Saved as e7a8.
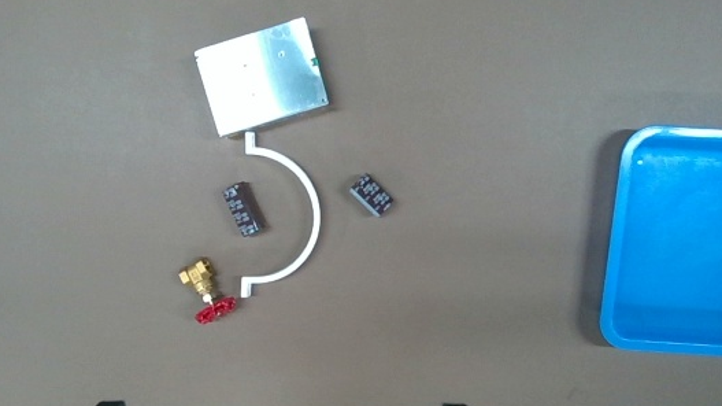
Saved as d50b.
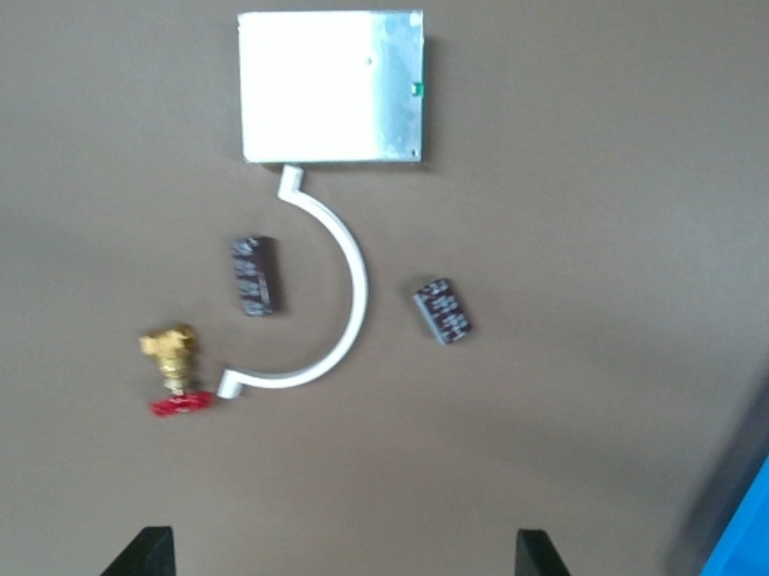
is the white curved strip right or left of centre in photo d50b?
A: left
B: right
A: left
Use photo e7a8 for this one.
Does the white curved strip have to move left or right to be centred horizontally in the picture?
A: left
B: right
B: right
